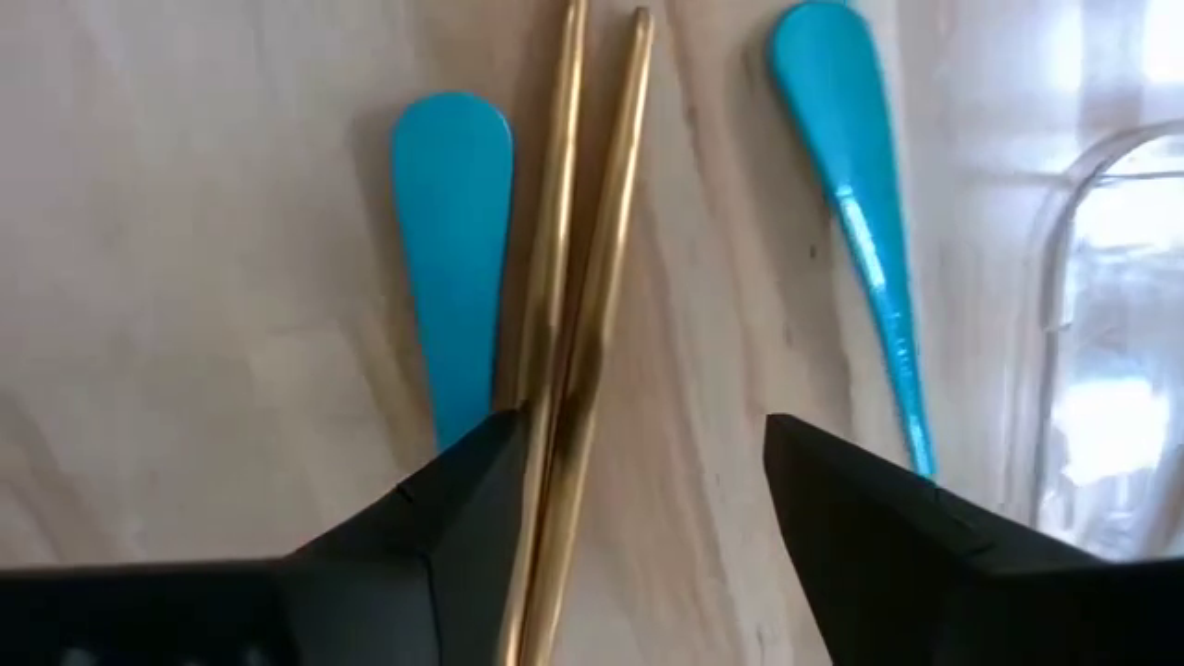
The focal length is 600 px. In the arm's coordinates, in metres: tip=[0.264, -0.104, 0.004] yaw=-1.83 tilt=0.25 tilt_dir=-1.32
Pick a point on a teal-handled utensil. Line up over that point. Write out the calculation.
Teal-handled utensil: at (824, 63)
Going straight down, the gripper lands at: (637, 400)
Gap right in the image ≈ 0.033 m
Gap up in the image ≈ 0.067 m
Image right, in the arm's axes = (cos(yaw), sin(yaw)) = (cos(-1.83), sin(-1.83)) = (-0.256, -0.967)
Image up, in the arm's axes = (-sin(yaw), cos(yaw)) = (0.967, -0.256)
Move = gap right × image right + gap up × image up = 0.033 × (-0.256, -0.967) + 0.067 × (0.967, -0.256) = (0.056, -0.049) m
New position = tip + move = (0.264, -0.104) + (0.056, -0.049) = (0.320, -0.153) m
Distance to move = √(0.056² + (-0.049)²) = 0.074 m
Already lined up (within 0.02 m)? 0.074 ≥ 0.02, so no
